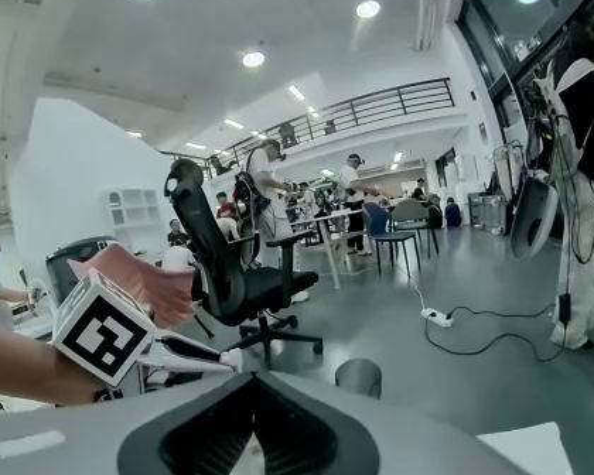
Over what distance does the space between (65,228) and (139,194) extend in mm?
1348

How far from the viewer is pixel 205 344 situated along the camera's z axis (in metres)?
1.367

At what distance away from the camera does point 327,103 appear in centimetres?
579.8

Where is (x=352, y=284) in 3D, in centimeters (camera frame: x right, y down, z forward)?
(58.5, 47.7, 218.6)

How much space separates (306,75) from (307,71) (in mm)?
154

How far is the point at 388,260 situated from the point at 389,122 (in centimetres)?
379.1

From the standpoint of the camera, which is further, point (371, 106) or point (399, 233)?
point (371, 106)

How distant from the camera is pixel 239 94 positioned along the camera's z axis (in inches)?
239.33

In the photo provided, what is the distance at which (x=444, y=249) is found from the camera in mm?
2836

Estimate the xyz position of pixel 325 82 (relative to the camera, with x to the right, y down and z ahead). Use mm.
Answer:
(945, -4373, 5581)

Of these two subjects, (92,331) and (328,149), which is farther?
(328,149)

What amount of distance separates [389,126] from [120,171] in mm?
5656

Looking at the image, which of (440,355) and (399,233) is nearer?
(440,355)

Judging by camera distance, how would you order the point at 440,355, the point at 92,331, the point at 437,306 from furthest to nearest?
1. the point at 437,306
2. the point at 440,355
3. the point at 92,331

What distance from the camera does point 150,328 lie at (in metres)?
0.137

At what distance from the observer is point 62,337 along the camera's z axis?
93 mm

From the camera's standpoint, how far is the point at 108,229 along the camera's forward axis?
7.960ft

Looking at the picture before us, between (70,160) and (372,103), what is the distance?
642.4cm

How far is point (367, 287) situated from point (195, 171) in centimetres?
181.6

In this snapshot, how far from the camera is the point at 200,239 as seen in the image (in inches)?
37.16

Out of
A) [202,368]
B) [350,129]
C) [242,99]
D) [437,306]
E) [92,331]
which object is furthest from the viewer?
[242,99]

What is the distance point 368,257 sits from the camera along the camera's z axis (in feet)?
10.392

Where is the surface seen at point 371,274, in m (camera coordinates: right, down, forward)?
(0.851, 0.410, 2.408)
